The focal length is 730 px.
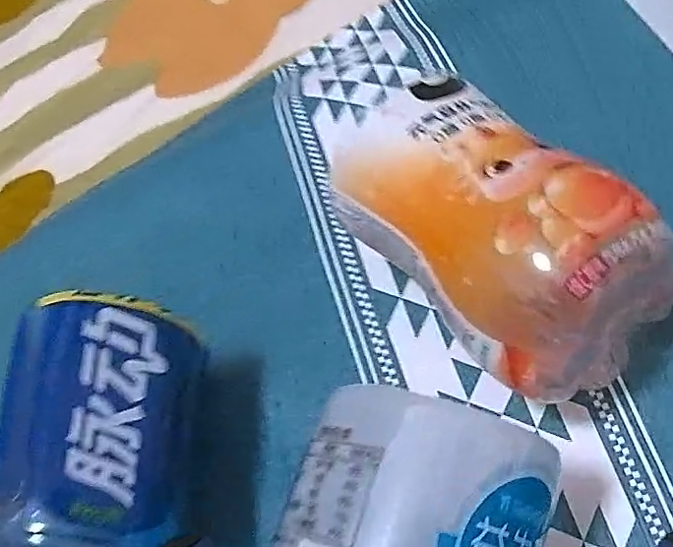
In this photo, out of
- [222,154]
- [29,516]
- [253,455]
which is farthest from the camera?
[222,154]

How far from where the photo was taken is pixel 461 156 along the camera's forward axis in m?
0.178

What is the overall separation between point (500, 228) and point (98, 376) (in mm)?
111

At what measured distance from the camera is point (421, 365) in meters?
0.215

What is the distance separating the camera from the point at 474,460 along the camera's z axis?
136 millimetres

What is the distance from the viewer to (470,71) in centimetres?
26.9

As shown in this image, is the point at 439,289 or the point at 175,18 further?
the point at 175,18

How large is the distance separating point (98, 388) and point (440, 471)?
100 mm

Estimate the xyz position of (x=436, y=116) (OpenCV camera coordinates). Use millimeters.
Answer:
(25, -41, 188)

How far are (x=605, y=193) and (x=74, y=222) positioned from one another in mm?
239

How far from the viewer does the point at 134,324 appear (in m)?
0.201

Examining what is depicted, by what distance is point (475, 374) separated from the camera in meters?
0.207

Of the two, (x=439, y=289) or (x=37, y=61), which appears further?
(x=37, y=61)

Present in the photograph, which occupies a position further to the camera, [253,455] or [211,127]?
[211,127]

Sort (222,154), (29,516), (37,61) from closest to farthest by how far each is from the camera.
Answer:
(29,516) < (222,154) < (37,61)

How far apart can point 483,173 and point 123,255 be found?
172 mm

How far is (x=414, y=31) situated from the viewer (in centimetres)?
29.3

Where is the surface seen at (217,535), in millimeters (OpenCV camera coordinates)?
(-38, 79, 212)

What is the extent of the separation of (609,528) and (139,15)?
70.6cm

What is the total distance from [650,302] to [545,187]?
0.131ft

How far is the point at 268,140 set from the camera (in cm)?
29.0

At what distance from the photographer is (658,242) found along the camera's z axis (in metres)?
0.158

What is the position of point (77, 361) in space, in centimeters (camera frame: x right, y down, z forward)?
(-7.1, 2.2, 19.1)
